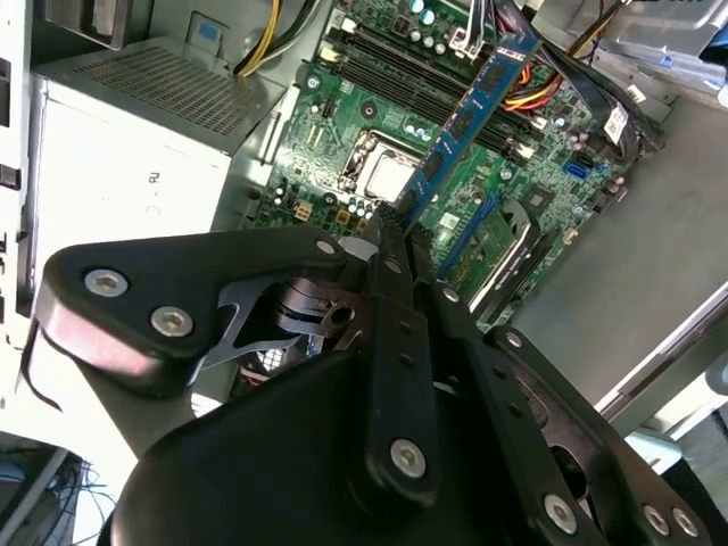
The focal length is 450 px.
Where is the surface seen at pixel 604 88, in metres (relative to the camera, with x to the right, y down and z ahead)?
(0.131, -0.099, 0.241)

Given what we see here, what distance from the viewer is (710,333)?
21.8 cm

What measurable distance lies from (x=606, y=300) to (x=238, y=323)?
294 mm

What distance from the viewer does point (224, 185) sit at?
0.203 m

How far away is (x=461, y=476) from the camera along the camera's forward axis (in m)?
0.074

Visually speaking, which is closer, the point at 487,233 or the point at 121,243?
the point at 121,243

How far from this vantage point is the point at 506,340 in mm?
116

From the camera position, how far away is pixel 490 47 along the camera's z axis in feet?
0.914

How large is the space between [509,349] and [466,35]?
8.83 inches

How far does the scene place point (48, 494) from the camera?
1.888 m

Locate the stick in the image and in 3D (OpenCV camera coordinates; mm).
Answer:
(468, 118), at (35, -50, 149)

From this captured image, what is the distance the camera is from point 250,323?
0.347 ft

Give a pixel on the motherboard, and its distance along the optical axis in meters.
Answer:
(341, 125), 0.324 meters

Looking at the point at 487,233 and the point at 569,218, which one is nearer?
the point at 487,233

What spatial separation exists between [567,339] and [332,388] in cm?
30.6

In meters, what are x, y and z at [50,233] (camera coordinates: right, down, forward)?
(-0.149, -0.018, 0.214)

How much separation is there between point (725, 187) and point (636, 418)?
0.143m

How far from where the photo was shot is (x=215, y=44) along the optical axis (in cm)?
30.6

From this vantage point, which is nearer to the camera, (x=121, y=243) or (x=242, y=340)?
(x=121, y=243)
